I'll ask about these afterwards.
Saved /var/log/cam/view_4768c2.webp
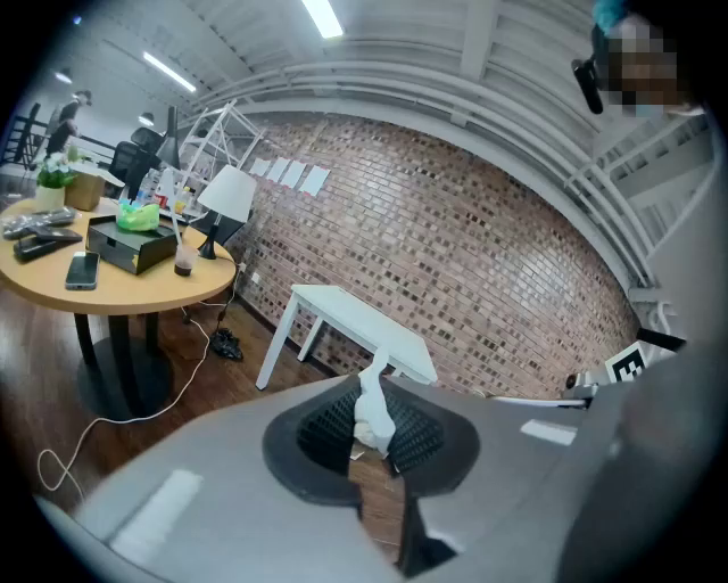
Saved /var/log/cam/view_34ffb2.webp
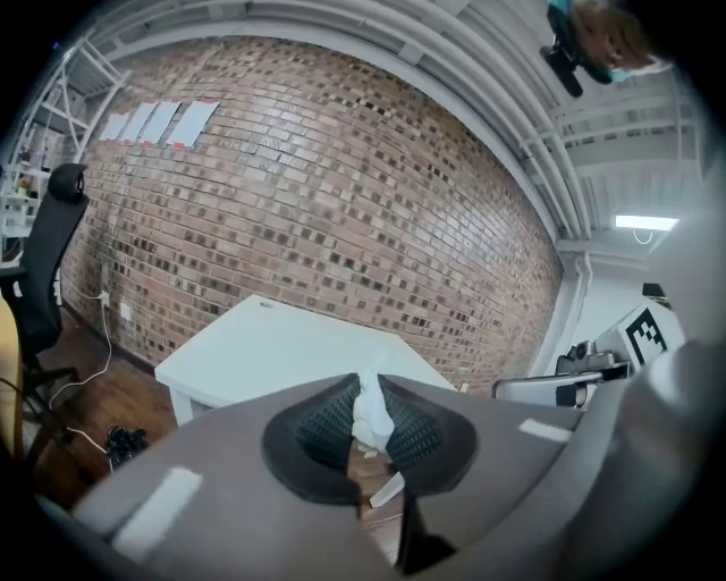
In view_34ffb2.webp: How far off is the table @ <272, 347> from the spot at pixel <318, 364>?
~0.13m
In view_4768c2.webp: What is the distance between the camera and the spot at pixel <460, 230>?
~1.19m
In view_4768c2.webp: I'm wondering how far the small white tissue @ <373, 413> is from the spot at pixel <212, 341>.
~1.41m
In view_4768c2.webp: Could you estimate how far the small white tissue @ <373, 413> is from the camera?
~0.09m
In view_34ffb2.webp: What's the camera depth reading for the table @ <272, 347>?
~0.41m
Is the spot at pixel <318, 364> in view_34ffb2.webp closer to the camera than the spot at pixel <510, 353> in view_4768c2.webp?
Yep
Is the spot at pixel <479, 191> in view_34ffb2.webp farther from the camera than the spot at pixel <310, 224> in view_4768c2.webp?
Nope
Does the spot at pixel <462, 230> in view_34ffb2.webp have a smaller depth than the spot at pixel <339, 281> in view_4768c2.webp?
Yep
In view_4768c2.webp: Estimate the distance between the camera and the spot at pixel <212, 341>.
~0.95m
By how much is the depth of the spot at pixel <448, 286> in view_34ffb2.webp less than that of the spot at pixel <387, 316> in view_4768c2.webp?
0.26m
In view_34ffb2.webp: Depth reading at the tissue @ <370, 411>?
~0.09m
